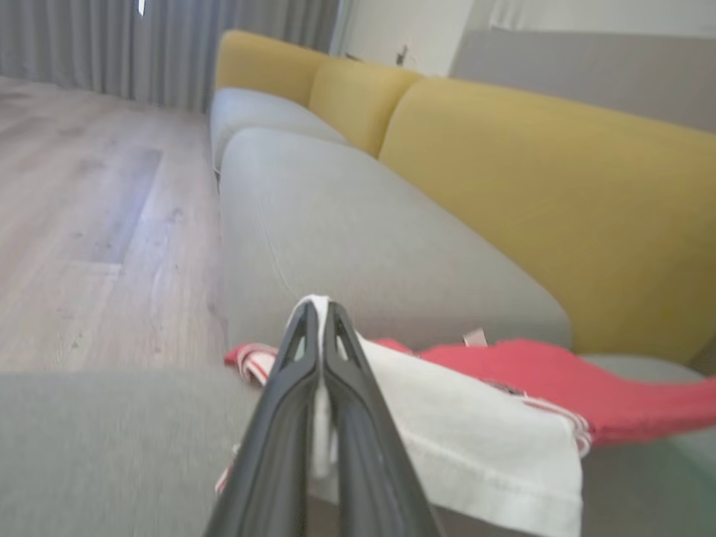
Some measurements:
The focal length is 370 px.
1. How much distance separates the camera from the point at (165, 487)?
0.185m
2. The point at (118, 281) and the point at (165, 487): distance?
0.860m
3. Tell me the distance between the camera and the point at (643, 206).
0.656m
4. From where this photo was taken, how far away is the point at (25, 191)?
1.100m
5. Please compute the straight-line distance between the point at (633, 128) and the point at (79, 236).
1.358m
